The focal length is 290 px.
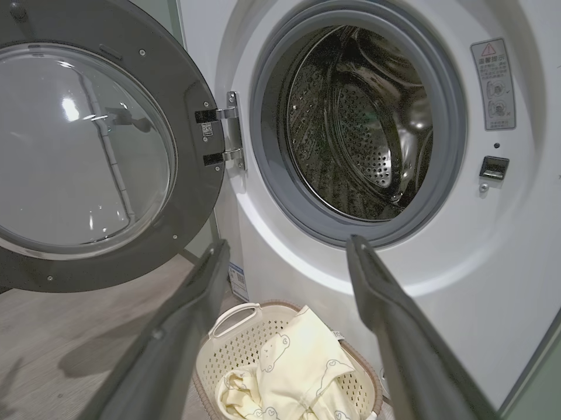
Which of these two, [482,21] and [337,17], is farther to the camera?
[337,17]

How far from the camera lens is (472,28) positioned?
246 mm

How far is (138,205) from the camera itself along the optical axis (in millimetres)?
486

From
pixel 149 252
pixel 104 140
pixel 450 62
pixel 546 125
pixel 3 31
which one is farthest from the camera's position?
pixel 149 252

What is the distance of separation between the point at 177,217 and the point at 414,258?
0.399 meters

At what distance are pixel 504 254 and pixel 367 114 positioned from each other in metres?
0.502

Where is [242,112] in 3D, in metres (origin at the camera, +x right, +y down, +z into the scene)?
(-0.067, -0.171, 0.501)

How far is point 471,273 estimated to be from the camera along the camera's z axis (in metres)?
0.318

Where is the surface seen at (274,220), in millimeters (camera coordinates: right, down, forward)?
(-13, 20, 562)

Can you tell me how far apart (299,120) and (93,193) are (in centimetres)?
45.4

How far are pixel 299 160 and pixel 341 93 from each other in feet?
0.816

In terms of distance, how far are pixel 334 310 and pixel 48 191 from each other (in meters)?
0.491

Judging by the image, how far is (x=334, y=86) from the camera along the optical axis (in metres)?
0.692

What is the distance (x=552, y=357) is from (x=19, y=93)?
27.64 inches

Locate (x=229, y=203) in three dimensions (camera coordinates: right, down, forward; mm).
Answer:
(-110, -14, 618)

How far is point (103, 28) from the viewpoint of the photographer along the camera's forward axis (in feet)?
1.187

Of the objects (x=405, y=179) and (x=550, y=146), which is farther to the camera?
(x=405, y=179)

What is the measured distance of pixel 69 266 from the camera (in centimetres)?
46.7

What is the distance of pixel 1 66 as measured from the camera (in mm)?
333

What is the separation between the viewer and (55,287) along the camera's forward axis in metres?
0.469

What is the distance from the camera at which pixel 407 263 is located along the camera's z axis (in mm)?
395

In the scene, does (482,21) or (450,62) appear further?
(450,62)

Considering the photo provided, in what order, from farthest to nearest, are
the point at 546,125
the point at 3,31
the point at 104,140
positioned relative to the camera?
1. the point at 104,140
2. the point at 3,31
3. the point at 546,125
